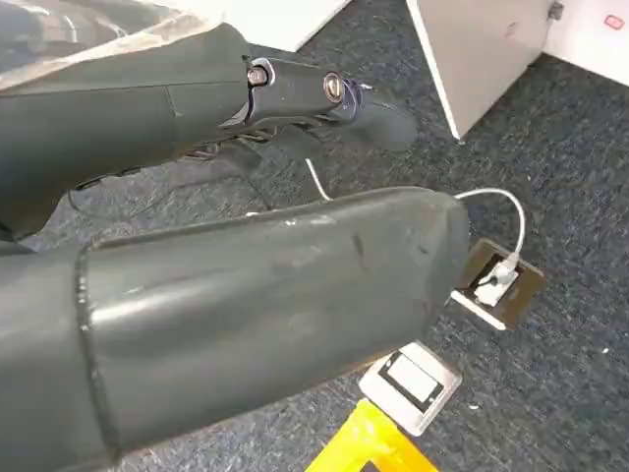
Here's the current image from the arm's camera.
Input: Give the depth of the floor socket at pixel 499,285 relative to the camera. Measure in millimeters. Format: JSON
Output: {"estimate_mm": 672}
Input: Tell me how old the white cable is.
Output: Can't tell its age from the photo.
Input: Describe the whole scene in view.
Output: Dark grey robot parts, including a large rounded one and what looks like a mechanical hand, extend from the left over a dark speckled carpet. Below them, a white cable runs to a plug in a floor outlet, near a small pale square item with a dark frame and a bright yellow object. White panels stand along the top of the view.
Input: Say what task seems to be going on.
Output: No clear task; the robot's parts are just held above the floor.
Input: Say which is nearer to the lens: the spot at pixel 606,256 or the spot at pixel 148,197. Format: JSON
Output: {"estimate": "spot at pixel 606,256"}
